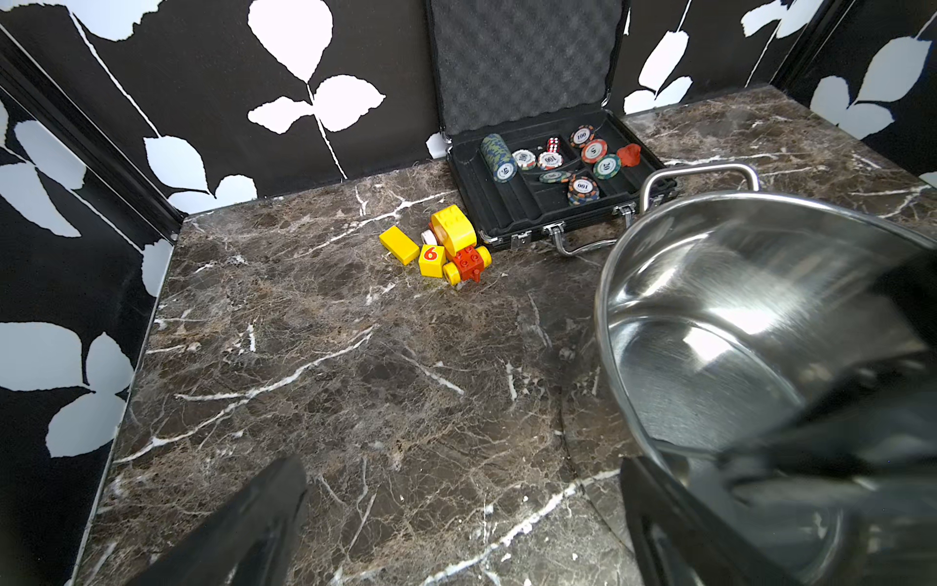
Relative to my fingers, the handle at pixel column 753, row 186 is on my right.
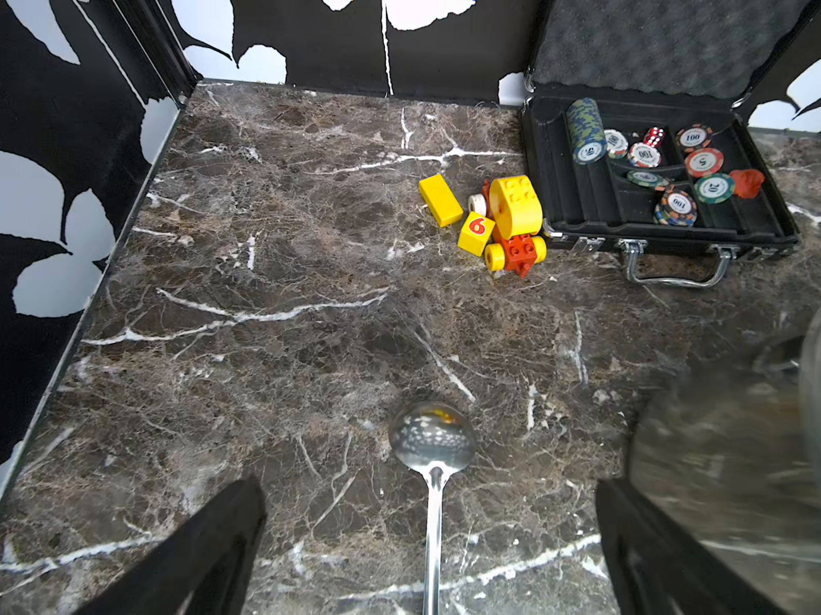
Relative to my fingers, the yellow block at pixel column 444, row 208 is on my right.
